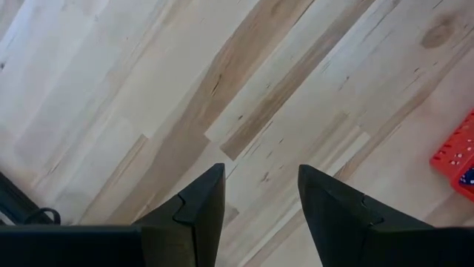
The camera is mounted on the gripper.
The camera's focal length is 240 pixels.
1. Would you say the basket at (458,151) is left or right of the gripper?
right
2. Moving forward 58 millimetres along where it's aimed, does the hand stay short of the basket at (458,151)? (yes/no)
yes
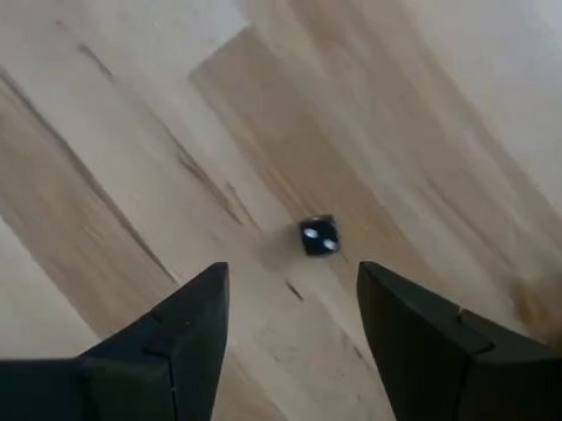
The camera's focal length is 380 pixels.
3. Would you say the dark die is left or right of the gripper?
right
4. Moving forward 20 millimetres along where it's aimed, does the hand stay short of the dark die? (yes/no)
yes
